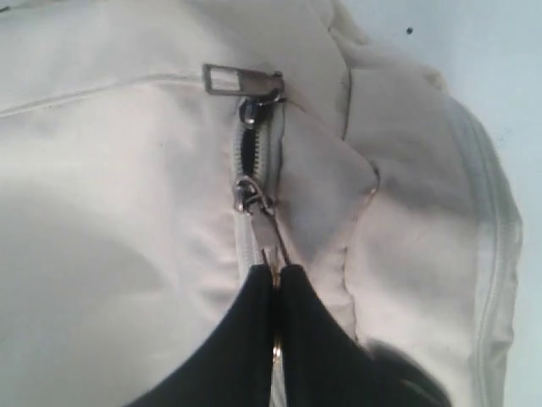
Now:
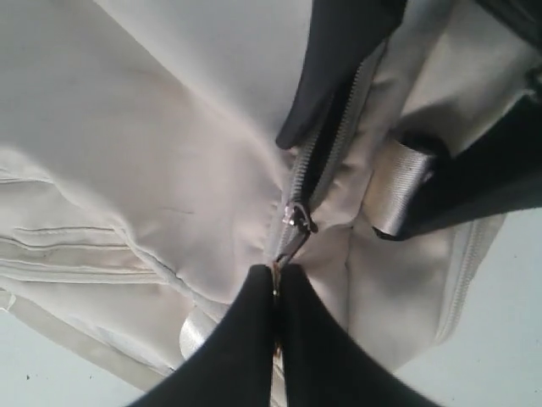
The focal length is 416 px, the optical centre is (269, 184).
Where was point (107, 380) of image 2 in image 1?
out of view
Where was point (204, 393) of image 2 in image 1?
on the gripper
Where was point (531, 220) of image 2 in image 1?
[519, 297]
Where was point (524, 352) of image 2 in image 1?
out of view
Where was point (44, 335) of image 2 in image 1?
out of view
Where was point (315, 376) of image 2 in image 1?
on the gripper
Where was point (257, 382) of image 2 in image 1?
on the gripper
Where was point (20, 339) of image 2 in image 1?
out of view
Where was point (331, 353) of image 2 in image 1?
on the gripper
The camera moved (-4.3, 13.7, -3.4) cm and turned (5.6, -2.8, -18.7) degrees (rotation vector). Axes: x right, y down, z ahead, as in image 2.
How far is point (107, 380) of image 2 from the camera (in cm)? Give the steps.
Match in image 1: out of view, so can't triangulate
Depth ≈ 40.3 cm
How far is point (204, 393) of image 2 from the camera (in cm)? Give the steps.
Match in image 1: it moves with the camera, so can't triangulate
Depth ≈ 6.2 cm
